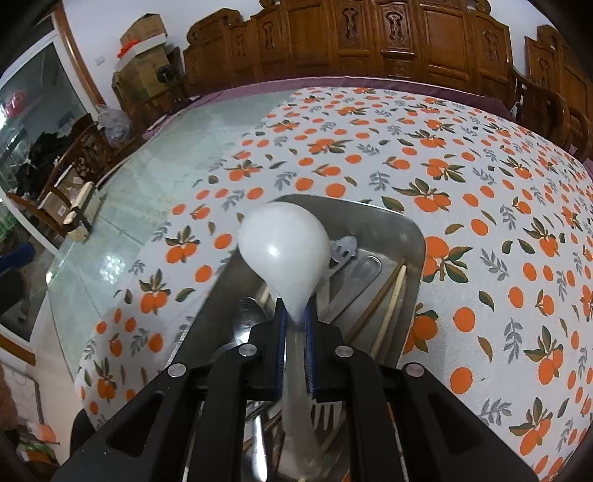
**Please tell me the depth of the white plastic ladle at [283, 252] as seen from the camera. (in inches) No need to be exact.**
The distance between the lens and the white plastic ladle at [283, 252] is 4 inches.

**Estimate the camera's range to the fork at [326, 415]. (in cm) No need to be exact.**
From where the picture was taken, the fork at [326, 415] is about 12 centimeters away.

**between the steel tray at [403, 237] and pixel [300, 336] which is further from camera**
Of the steel tray at [403, 237] and pixel [300, 336], the one farther from the camera is the steel tray at [403, 237].

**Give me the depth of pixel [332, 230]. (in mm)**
Pixel [332, 230] is at a depth of 188 millimeters.

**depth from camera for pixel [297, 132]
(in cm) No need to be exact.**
The estimated depth of pixel [297, 132] from the camera is 34 centimeters.

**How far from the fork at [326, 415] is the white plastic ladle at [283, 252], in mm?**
The direct distance between the white plastic ladle at [283, 252] and the fork at [326, 415] works out to 114 millimeters.

